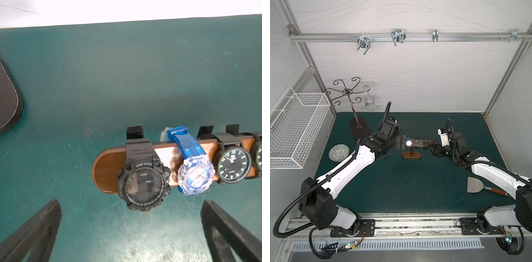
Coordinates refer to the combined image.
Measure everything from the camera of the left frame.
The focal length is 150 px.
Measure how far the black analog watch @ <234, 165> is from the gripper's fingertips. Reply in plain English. Straight-line range from the fingertips to the black analog watch @ <234, 165>: 5.0 inches.
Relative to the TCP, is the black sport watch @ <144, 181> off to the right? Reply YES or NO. YES.
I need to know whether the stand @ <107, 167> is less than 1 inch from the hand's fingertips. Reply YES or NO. NO.
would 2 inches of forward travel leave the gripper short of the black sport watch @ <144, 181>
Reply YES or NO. NO.
